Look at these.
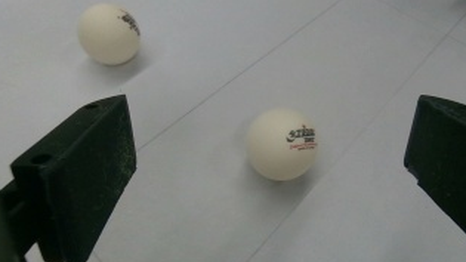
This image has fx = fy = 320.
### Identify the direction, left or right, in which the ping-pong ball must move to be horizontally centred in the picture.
right

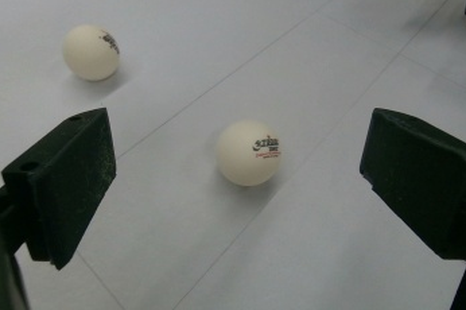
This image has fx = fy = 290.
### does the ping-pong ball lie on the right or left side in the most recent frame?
left

